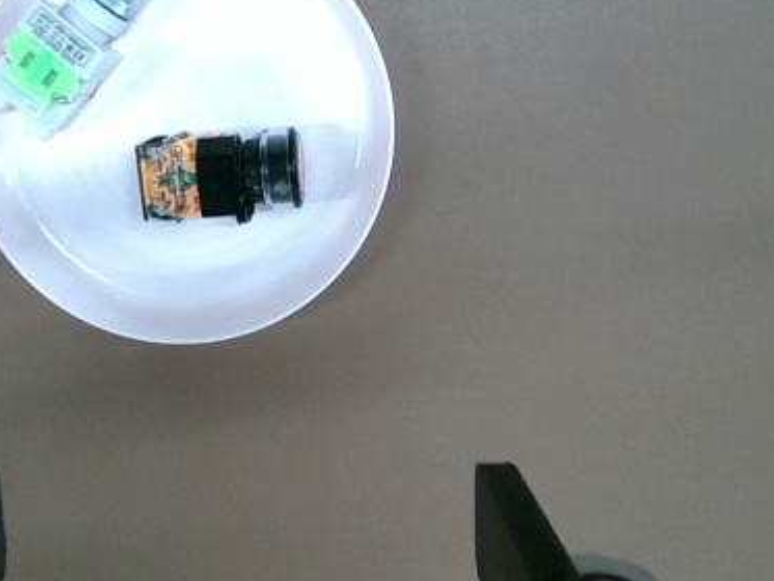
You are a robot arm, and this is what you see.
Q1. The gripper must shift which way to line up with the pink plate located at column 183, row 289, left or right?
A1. left

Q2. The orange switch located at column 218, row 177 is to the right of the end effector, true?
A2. no

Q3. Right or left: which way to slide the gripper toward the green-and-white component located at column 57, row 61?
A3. left

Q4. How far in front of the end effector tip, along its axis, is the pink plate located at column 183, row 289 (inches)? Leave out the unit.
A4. 7.9

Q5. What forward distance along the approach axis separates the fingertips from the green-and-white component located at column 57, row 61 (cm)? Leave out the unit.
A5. 17.3

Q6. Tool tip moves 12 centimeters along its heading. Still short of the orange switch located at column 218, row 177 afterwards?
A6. yes

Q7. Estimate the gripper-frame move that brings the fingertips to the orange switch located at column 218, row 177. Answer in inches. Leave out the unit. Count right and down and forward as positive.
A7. -0.7, -1.8, 6.7

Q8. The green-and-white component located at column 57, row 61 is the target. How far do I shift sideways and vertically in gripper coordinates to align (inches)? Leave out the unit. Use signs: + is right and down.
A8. -3.2, -3.6

